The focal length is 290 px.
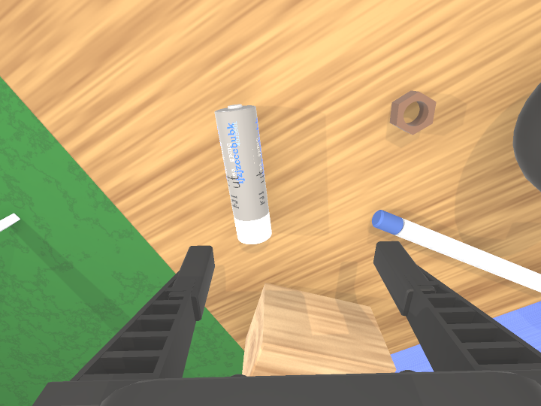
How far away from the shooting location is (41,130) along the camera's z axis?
1.043 m

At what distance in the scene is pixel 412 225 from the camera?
15.0cm

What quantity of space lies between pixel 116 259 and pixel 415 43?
1.415 m

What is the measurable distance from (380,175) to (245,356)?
0.135 m

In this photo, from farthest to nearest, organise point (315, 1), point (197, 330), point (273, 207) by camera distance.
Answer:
point (197, 330)
point (273, 207)
point (315, 1)

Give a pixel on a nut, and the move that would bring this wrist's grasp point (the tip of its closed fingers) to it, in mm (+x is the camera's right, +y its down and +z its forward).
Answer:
[422,116], offset (59, -62, 10)

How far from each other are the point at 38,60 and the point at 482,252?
0.788 ft

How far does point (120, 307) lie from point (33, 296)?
1.355 ft

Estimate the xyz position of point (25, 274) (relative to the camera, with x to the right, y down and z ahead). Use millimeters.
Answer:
(-1134, 328, 1318)

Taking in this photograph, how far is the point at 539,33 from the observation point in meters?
0.120

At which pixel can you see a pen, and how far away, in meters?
[455,249], 0.154 meters

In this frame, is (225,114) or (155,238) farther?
(155,238)

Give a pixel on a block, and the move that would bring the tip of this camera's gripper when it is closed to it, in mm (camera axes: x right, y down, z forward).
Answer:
(312,336), offset (12, 48, 28)

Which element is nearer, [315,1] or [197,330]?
[315,1]

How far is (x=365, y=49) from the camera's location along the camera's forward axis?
0.123 metres

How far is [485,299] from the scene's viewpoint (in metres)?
0.181

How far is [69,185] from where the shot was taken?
1132 mm

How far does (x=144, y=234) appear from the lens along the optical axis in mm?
163

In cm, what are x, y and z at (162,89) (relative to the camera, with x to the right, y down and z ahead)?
(-4.9, -5.2, 13.1)

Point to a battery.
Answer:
[244,171]

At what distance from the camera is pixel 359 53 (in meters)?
0.124
